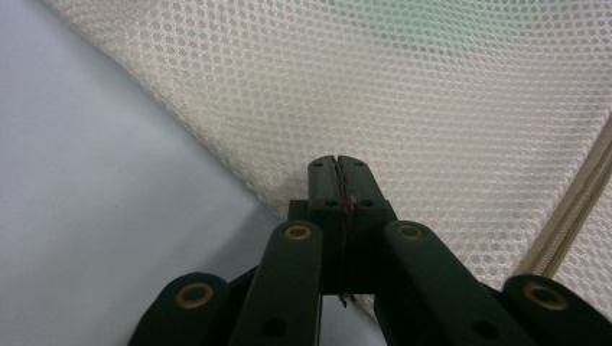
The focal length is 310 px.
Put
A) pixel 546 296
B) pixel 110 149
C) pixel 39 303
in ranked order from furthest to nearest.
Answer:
pixel 110 149 > pixel 39 303 > pixel 546 296

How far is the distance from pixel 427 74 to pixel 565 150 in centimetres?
6.5

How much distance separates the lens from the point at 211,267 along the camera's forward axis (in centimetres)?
10.5

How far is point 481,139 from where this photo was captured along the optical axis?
0.428 ft

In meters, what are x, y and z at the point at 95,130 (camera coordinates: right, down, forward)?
(-0.080, -0.016, 0.119)

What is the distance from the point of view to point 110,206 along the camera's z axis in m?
0.109

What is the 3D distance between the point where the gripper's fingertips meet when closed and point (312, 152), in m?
0.018

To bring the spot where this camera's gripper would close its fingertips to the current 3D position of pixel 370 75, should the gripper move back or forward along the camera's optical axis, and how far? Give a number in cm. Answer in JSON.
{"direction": "forward", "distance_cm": 2.4}

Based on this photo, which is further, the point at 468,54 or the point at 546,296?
the point at 468,54

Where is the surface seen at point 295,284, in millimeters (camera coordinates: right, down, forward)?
(-2, 20, 54)

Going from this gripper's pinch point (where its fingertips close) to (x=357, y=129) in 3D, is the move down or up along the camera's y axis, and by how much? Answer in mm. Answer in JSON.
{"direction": "up", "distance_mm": 24}

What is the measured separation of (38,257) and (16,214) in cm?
1.8

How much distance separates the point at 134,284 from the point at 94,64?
0.303 ft

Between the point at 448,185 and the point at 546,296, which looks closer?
the point at 546,296

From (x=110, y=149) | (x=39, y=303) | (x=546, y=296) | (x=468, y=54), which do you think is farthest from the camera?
(x=468, y=54)

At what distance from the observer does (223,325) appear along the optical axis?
0.054 m

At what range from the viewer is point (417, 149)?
4.93 inches

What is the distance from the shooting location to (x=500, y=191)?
4.71 inches

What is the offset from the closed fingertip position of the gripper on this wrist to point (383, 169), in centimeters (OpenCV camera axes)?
(2.0, -0.8, 0.8)

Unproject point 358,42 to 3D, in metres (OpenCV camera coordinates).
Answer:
(0.024, -0.059, 0.141)

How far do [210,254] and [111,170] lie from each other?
1.90 inches

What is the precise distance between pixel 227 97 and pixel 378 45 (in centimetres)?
7.3

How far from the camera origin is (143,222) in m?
0.108

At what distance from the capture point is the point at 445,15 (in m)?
0.146

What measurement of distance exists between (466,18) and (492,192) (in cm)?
8.6

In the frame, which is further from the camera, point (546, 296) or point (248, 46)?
point (248, 46)

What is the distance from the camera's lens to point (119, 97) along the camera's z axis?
12.5cm
